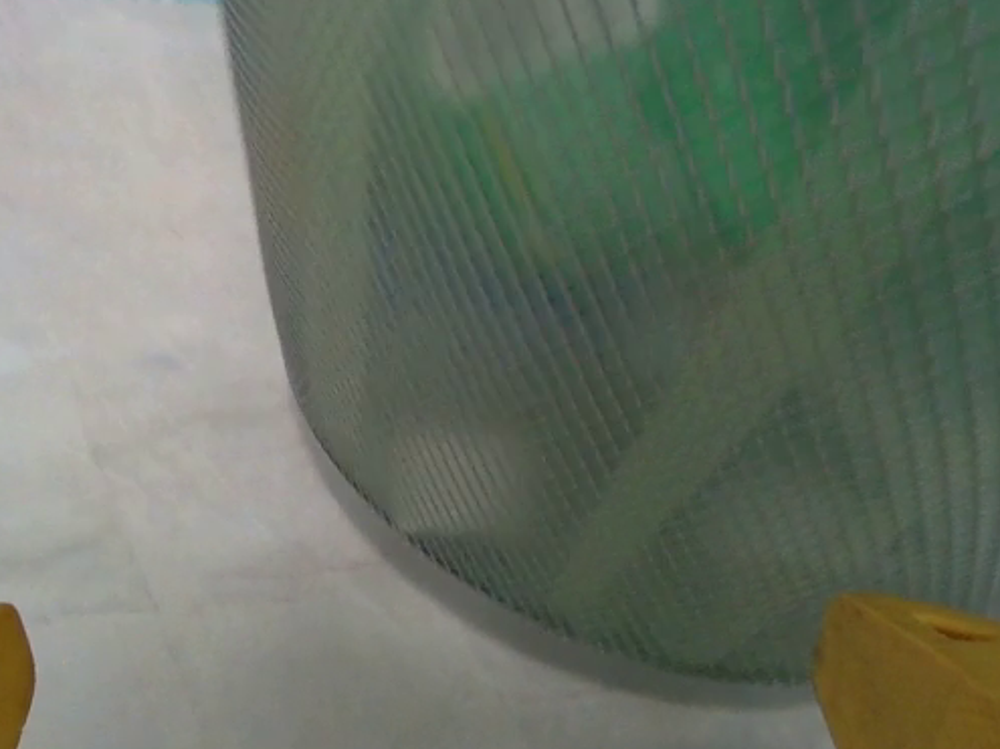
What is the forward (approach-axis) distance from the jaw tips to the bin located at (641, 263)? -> Around 22mm forward.
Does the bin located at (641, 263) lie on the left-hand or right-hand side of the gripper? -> Right, as far as I can tell.
